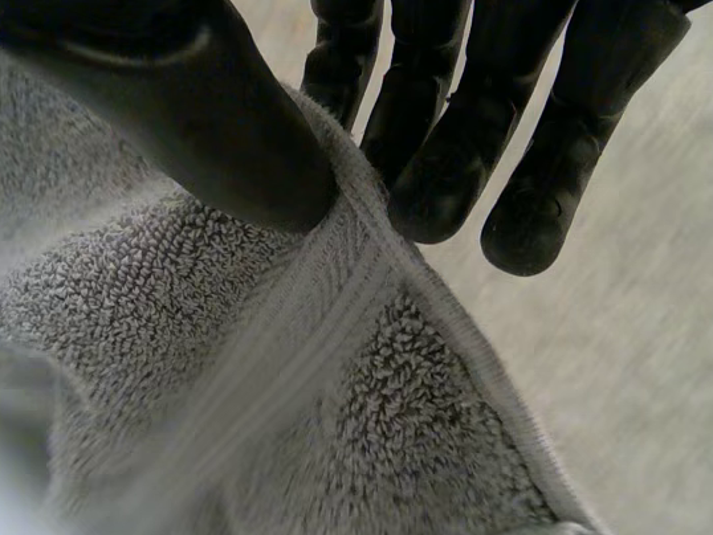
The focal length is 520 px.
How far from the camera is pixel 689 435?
0.581 m

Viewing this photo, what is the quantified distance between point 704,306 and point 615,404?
14.9cm

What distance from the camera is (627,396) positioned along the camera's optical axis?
0.607 meters

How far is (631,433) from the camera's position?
605mm

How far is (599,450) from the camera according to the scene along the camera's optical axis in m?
0.619

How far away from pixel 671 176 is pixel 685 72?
0.386 feet

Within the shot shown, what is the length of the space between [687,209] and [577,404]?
25.9 cm

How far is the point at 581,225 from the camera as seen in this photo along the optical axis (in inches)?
24.84

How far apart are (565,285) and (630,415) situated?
0.169 meters

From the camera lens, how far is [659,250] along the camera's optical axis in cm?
59.6

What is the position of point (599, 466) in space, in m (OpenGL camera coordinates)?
(0.293, -0.241, -0.618)

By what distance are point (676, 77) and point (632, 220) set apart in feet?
0.547

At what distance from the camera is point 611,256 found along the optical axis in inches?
24.28

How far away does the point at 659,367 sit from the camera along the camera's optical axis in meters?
0.594

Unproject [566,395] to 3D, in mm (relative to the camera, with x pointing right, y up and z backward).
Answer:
(258, -157, -635)

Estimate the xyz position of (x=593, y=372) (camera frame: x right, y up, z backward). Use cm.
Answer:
(28.6, -12.7, -62.3)

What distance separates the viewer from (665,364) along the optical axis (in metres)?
0.592
